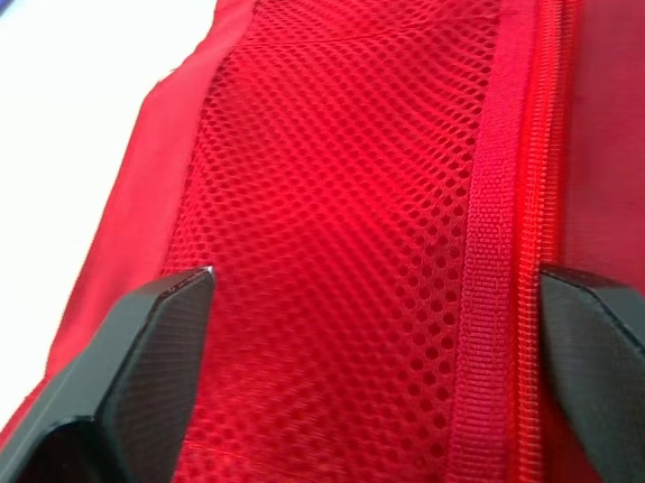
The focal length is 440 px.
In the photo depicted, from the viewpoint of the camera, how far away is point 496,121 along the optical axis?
11.0cm

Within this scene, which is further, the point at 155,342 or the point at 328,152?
the point at 328,152

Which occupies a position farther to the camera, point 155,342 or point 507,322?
point 507,322

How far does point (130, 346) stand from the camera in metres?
0.065

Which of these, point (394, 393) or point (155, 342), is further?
point (394, 393)

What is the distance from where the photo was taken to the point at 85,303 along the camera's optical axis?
0.477 feet

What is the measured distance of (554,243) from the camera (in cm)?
9.8

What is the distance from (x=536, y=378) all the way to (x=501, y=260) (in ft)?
0.082

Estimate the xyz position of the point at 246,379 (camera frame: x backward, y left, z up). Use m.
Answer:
(-0.108, 0.019, -0.034)

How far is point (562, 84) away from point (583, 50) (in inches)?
0.60

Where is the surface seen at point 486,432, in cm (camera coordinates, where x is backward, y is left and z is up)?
(-8.5, -3.2, -3.7)

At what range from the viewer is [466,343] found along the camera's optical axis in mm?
93

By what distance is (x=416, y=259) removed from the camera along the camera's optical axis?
0.105m

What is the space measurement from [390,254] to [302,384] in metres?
0.038

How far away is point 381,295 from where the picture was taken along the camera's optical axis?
105mm

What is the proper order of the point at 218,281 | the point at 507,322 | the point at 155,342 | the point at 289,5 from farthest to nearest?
1. the point at 289,5
2. the point at 218,281
3. the point at 507,322
4. the point at 155,342

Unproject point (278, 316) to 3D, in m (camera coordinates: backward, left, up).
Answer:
(-0.113, 0.011, -0.019)

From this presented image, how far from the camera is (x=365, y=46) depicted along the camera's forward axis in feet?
0.467

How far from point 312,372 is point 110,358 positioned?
0.052 meters

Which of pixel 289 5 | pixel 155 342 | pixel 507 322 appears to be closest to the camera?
pixel 155 342

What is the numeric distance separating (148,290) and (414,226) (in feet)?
0.204

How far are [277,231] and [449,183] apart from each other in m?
0.048

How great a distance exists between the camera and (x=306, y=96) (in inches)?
5.57
